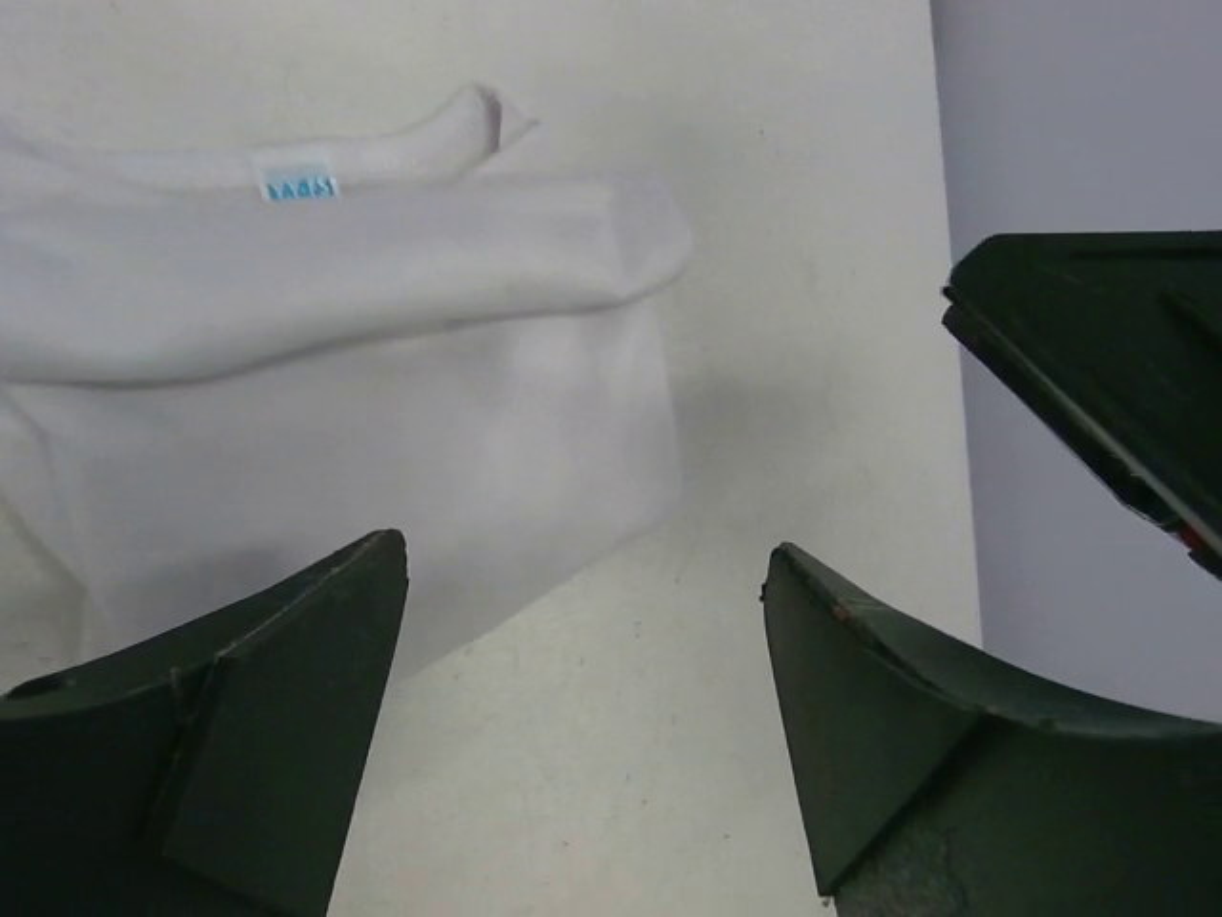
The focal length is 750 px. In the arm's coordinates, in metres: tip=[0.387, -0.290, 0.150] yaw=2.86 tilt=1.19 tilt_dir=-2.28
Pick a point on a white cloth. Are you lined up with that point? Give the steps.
White cloth: at (252, 383)
Going straight down, the gripper lands at: (301, 551)
Gap right in the picture ≈ -0.019 m
Gap up in the picture ≈ 0.052 m
Picture right, in the arm's axes = (cos(yaw), sin(yaw)) = (cos(2.86), sin(2.86)) = (-0.961, 0.278)
Picture up, in the arm's axes = (-sin(yaw), cos(yaw)) = (-0.278, -0.961)
Move = gap right × picture right + gap up × picture up = -0.019 × (-0.961, 0.278) + 0.052 × (-0.278, -0.961) = (0.004, -0.055) m
New position = tip + move = (0.387, -0.290) + (0.004, -0.055) = (0.391, -0.345) m
Length of the move = √(0.004² + (-0.055)²) = 0.055 m
Lined up (within 0.02 m)? 0.055 ≥ 0.02, so no
